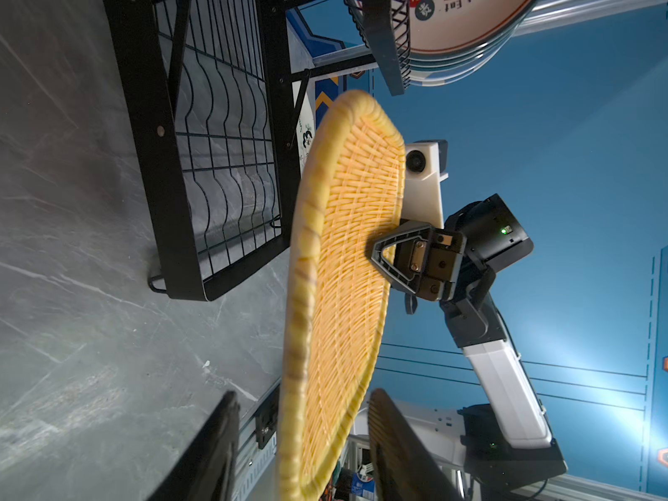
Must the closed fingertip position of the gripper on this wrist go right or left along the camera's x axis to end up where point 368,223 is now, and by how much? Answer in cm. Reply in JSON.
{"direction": "right", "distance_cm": 3.7}

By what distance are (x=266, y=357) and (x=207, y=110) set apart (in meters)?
0.406

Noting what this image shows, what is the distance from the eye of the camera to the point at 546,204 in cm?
71.5

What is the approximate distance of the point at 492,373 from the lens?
1.263 feet

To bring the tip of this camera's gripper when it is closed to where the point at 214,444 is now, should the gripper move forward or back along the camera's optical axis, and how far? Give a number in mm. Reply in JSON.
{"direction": "back", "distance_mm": 27}

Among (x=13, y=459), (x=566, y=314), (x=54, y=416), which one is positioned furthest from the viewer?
(x=566, y=314)

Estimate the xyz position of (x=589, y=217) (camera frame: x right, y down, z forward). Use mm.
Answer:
(570, -70, 696)

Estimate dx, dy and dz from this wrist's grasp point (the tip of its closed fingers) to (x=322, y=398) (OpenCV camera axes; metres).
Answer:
(0.002, 0.038, 0.086)

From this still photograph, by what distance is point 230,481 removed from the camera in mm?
81

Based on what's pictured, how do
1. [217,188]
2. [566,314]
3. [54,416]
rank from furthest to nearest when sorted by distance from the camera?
[566,314]
[217,188]
[54,416]

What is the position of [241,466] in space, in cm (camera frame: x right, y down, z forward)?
(-15.5, 33.5, 45.7)

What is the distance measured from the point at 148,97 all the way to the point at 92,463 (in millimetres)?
305

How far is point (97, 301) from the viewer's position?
232 mm

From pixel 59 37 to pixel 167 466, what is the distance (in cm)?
41.1

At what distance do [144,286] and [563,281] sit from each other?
85.9 cm

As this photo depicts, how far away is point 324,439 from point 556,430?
0.840 meters

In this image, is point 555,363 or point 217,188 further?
point 555,363

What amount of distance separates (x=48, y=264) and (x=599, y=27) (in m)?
1.018

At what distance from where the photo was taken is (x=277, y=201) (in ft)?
1.791

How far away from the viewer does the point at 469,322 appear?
35.2 centimetres

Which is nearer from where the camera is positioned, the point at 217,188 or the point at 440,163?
the point at 440,163

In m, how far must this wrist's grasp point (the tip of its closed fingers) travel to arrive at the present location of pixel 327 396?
0.104

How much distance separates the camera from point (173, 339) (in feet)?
1.033

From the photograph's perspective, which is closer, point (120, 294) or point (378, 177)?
point (378, 177)

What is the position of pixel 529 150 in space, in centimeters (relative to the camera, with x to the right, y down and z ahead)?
(45.7, -22.2, 71.3)

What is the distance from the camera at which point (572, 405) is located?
74.1cm

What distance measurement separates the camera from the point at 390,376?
0.849 m
